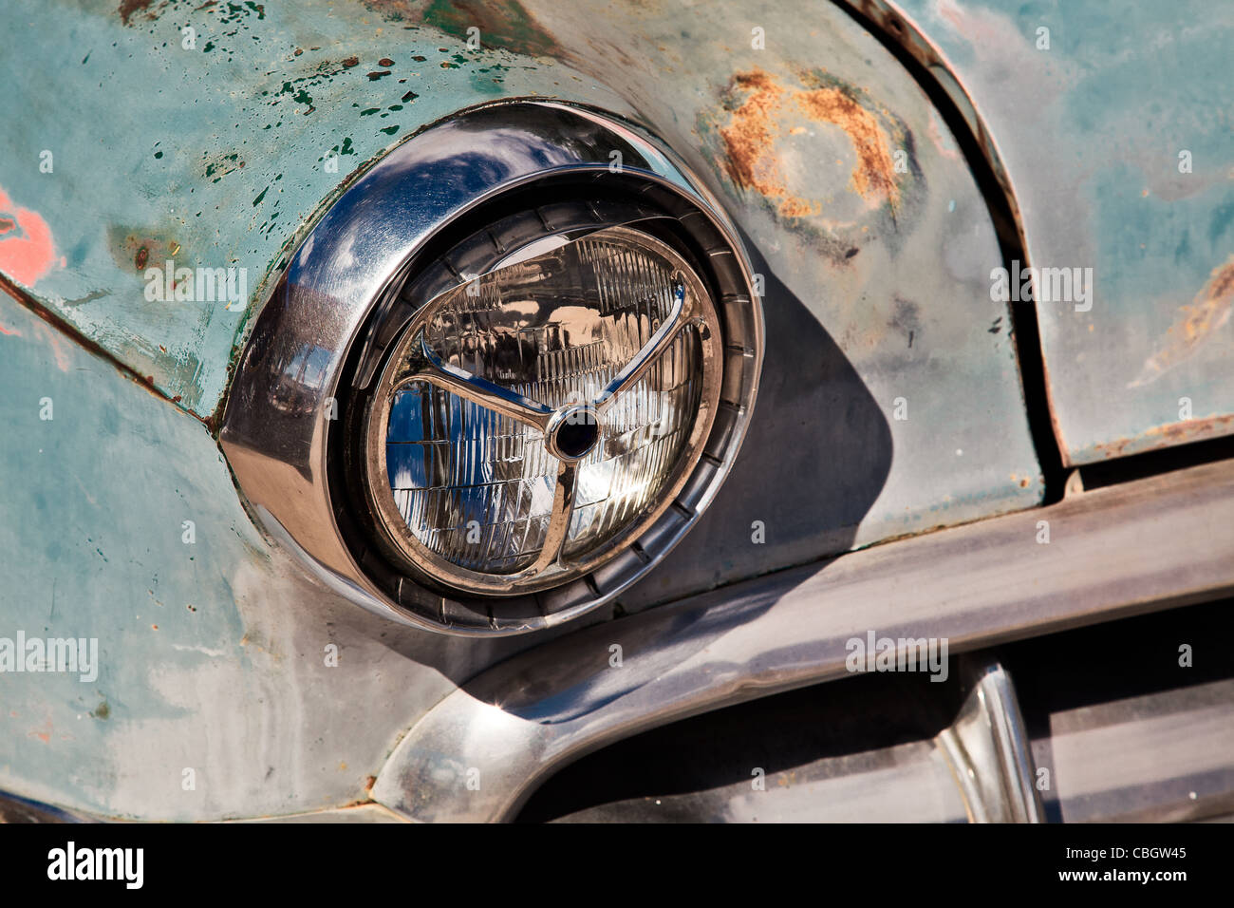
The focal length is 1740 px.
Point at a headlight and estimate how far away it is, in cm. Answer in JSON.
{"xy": [498, 372], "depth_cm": 71.2}
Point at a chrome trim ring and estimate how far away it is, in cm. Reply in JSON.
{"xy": [364, 294], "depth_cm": 69.3}
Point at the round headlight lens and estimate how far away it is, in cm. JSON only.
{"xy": [544, 411], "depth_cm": 71.7}
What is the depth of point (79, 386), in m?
0.778
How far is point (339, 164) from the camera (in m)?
0.732
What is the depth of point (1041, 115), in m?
0.859
